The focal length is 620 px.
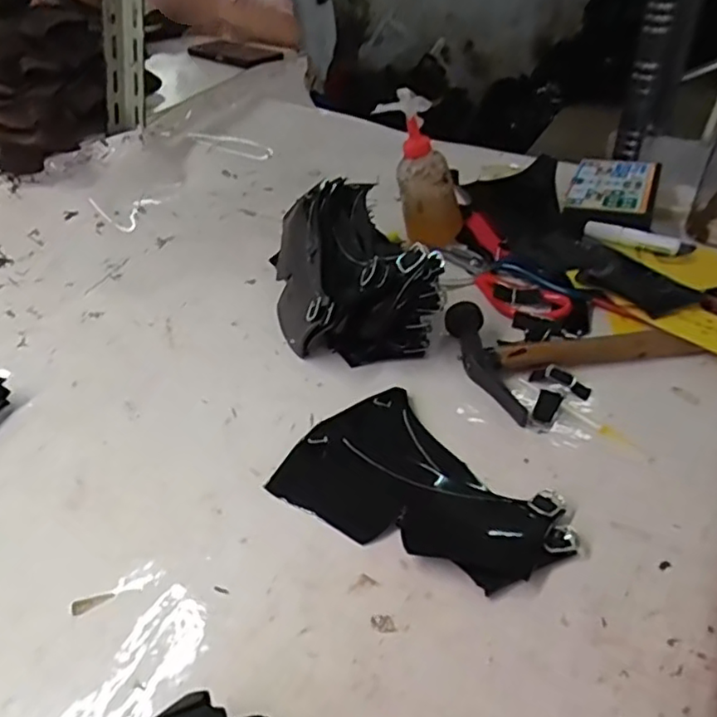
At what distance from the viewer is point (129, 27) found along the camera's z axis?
716 millimetres

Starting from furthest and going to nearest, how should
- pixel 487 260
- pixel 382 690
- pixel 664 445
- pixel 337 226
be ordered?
pixel 487 260
pixel 337 226
pixel 664 445
pixel 382 690

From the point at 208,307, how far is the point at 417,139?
279mm

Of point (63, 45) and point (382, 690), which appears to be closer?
point (382, 690)

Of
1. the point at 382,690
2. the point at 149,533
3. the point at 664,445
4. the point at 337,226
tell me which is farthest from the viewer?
the point at 337,226

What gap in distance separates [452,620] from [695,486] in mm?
207

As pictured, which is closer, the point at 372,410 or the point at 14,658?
the point at 14,658

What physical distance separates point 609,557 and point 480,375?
17.2 cm

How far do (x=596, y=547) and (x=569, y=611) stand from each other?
5.2 centimetres

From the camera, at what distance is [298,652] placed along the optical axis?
35.3 cm

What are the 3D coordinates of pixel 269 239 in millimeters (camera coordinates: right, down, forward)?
(-104, -139, 728)

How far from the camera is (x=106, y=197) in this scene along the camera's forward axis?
2.440 feet

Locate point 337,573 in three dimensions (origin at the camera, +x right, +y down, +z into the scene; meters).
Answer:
(-0.013, 0.136, 0.393)

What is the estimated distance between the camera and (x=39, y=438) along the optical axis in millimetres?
491

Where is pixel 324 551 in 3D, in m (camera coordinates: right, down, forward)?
(-0.022, 0.126, 0.406)

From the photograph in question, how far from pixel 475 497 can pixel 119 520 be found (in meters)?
0.246

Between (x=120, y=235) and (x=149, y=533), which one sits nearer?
(x=149, y=533)

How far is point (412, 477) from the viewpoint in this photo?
444mm

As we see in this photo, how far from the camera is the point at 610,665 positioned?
0.346 m

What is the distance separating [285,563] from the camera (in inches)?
15.73

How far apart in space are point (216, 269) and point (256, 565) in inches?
15.18

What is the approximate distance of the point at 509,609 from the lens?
37.0 centimetres

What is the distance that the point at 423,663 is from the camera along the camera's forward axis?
13.76 inches
